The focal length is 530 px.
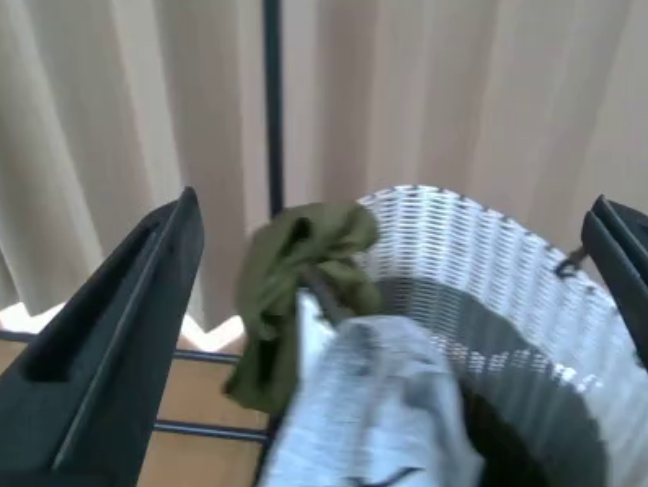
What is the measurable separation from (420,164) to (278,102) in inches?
11.02

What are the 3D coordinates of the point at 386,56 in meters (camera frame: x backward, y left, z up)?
(-0.789, -0.094, 0.281)

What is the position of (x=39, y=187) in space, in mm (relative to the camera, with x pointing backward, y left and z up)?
(-950, 493, 98)

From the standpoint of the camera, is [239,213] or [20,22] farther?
[239,213]

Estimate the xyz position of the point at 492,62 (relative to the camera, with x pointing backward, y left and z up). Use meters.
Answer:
(-0.784, -0.255, 0.273)

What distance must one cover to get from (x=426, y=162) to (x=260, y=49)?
0.325m

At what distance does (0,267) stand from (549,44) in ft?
3.520

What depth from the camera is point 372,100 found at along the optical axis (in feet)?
2.741

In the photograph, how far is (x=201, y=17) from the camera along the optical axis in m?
0.780

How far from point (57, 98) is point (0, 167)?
0.587 feet

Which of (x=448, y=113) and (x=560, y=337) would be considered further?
(x=448, y=113)

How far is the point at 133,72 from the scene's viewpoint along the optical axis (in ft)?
2.700

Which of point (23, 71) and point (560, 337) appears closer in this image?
point (560, 337)

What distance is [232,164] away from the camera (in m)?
0.934

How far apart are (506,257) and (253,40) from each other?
1.588 feet

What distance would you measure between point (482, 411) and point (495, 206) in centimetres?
36.4

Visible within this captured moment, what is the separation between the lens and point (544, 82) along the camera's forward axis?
2.610 ft

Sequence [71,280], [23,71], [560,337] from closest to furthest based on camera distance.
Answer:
[560,337] → [23,71] → [71,280]

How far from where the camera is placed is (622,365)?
1.721 ft

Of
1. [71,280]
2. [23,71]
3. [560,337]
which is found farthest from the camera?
[71,280]

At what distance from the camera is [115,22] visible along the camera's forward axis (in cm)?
77.1

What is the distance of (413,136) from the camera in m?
0.870

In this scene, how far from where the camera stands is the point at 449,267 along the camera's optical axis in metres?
0.774
